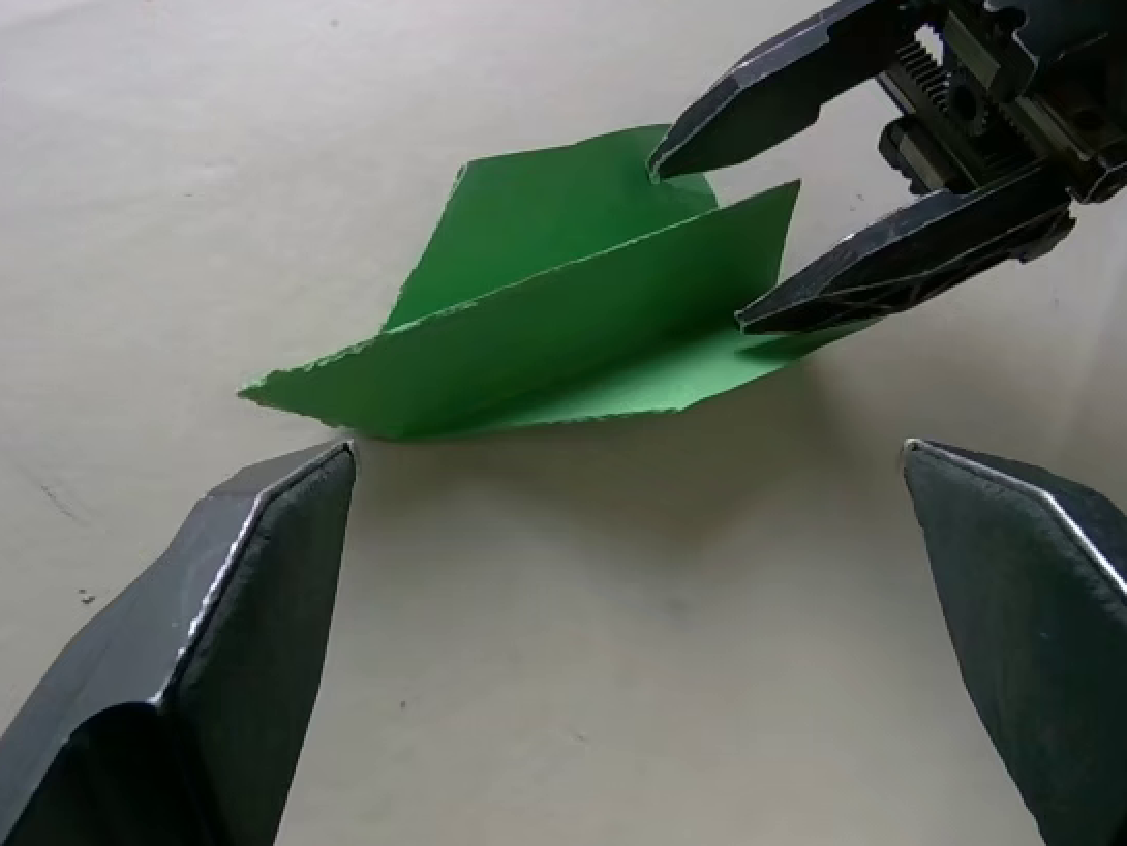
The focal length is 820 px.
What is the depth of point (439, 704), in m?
0.148
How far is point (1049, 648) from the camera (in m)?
0.072
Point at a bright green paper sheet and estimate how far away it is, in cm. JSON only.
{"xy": [575, 288], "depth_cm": 17.5}
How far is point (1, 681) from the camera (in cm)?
13.0
